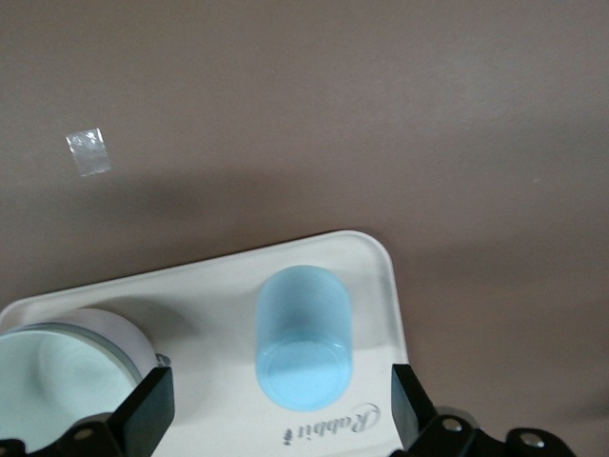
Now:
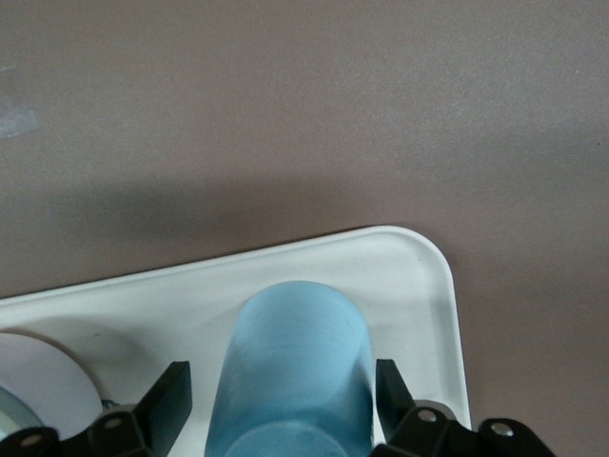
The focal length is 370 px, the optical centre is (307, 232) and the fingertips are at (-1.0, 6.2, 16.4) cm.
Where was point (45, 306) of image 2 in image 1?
[117, 288]
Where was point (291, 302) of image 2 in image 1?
[299, 279]
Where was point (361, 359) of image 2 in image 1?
[345, 311]
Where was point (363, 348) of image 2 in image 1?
[345, 306]
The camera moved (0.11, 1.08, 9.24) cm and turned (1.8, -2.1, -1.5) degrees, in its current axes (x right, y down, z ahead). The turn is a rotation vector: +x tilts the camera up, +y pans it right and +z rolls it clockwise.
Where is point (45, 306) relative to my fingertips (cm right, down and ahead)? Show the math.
In image 1: (117, 288)
Lens distortion: small
Without the rotation = (117, 288) rotated by (-1.8, 2.1, 1.5) degrees = (131, 294)
Disparity in x = 131 - 45 = 86 px
Pixels from centre = 131 - 307 = -176 px
Depth = (focal length × move right - pixels from centre × move ahead) / disparity = (370 × 0.11 - (-176) × 9.24) / 86 = (40.7 - (-1626.24)) / 86 = 1666.94 / 86 = 19.4 cm
Right of the camera ≈ -13.9 cm
Down from the camera ≈ 3.9 cm
Offset = (right, down, depth) - fingertips = (-13.9, 3.9, 19.4) - (-1.0, 6.2, 16.4) = (-12.9, -2.3, 3.0) cm
Between the fingers? no
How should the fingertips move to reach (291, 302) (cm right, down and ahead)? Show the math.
In image 1: (299, 279)
Lens distortion: too large to triangulate
Depth ≈ 16.8 cm
Right of the camera = (x - centre x) × depth / focal length = (291 - 307) × 16.8 / 370 = -0.7 cm
Down from the camera = (y - centre y) × depth / focal length = (302 - 232) × 16.8 / 370 = 3.2 cm
Offset = (right, down, depth) - fingertips = (-0.7, 3.2, 16.8) - (-1.0, 6.2, 16.4) = (0.3, -3.0, 0.4) cm
Between the fingers? no
